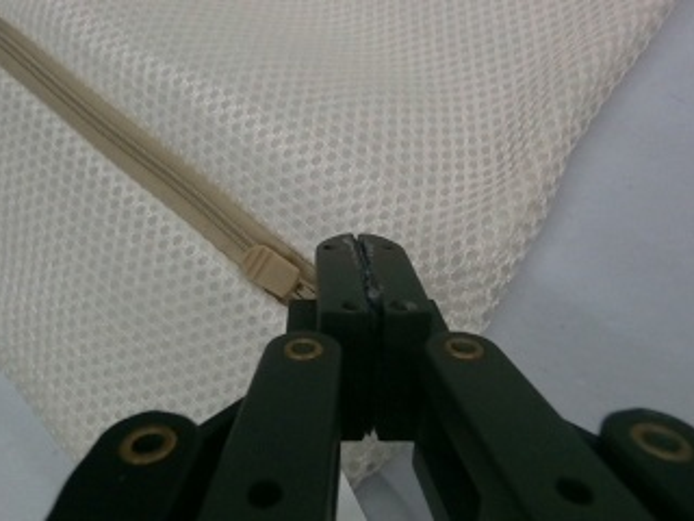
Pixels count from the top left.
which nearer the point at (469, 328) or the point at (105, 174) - the point at (469, 328)
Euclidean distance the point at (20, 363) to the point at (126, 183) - 5.9 cm
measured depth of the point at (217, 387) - 11.1 cm
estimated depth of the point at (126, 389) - 11.3 cm
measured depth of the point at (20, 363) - 12.9 cm
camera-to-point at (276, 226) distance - 12.6 cm
